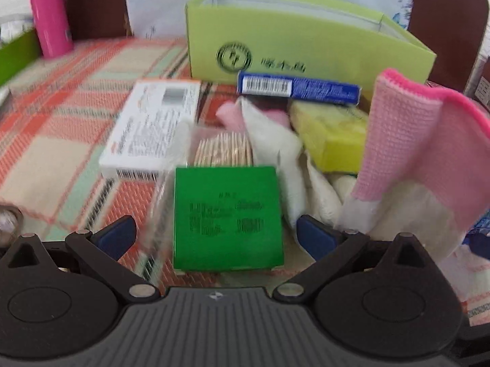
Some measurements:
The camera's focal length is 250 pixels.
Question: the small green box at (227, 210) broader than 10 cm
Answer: no

